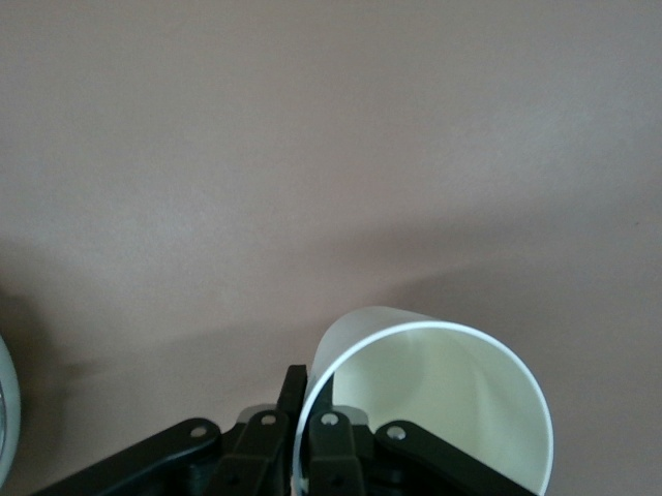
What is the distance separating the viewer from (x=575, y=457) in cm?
33.6

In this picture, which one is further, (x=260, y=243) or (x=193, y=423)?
(x=260, y=243)

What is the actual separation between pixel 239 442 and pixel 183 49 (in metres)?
0.297

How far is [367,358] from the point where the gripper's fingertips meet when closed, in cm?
5.0

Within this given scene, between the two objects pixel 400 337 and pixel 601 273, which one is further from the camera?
pixel 601 273

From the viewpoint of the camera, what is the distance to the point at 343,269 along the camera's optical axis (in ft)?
1.040

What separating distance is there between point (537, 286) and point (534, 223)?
5.2cm

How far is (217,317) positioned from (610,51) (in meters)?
0.382

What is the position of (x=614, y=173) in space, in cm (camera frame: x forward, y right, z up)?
(32.8, 23.2, 6.6)

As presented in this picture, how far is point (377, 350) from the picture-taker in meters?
0.204

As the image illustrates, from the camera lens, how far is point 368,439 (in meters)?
0.116

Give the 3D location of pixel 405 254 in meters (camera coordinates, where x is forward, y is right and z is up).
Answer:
(0.320, 0.057, -0.002)

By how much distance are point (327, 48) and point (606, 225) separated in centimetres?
26.9

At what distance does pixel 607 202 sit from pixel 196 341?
0.352 meters

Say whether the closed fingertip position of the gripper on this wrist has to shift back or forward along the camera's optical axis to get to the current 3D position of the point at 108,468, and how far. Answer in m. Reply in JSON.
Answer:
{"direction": "back", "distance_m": 0.069}

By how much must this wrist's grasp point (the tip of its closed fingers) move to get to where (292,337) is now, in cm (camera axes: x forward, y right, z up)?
(15.3, -2.3, -0.5)

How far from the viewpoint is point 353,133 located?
0.313 meters

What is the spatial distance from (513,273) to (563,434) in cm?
14.5

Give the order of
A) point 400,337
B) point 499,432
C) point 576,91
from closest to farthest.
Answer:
point 499,432, point 400,337, point 576,91

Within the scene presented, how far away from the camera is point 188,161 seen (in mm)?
306

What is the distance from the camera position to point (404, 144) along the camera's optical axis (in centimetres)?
31.6

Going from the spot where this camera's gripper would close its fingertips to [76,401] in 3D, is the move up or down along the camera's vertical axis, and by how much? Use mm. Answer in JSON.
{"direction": "down", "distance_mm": 53}

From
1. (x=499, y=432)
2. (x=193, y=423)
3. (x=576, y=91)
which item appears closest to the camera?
(x=193, y=423)

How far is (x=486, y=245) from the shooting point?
1.061 ft

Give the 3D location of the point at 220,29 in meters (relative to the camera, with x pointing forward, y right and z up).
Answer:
(0.302, -0.086, 0.170)

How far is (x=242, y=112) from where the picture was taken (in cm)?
30.6

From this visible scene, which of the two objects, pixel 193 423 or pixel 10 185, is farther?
pixel 10 185
